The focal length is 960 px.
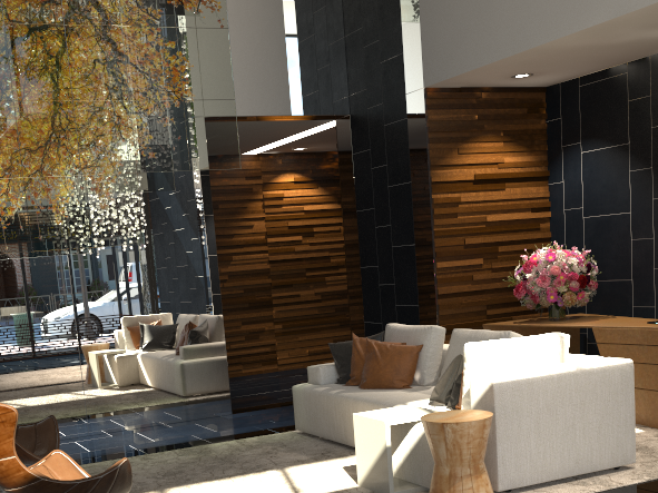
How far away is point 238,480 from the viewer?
624 cm

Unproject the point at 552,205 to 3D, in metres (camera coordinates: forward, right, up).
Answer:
(9.20, 2.08, 0.36)

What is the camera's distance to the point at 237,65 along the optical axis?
9.39 meters

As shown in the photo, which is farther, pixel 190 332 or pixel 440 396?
pixel 190 332

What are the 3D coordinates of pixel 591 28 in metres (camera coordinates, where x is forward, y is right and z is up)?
(6.88, 1.76, 1.43)

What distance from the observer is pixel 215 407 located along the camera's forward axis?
9111 mm

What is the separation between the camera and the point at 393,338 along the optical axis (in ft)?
24.7

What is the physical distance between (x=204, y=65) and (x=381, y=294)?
9.14ft

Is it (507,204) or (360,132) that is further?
(360,132)

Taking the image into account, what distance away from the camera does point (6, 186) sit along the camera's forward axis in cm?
749

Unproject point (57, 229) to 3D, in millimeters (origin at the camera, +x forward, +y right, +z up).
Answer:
(7640, -2137, 124)

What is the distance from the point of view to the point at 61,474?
4917 millimetres

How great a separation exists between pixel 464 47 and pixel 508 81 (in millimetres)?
815

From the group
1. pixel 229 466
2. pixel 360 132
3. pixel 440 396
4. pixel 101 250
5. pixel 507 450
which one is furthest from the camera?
pixel 360 132

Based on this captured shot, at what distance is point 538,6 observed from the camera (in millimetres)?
7307

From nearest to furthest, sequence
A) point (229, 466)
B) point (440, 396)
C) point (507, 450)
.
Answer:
point (507, 450)
point (440, 396)
point (229, 466)

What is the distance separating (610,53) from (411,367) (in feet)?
9.61

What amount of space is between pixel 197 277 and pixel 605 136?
3.82 metres

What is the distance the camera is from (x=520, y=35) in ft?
24.6

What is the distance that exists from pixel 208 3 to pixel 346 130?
86.3 inches

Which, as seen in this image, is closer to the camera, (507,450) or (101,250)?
(507,450)

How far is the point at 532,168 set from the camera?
30.1ft

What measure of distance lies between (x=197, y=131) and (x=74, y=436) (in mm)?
2914
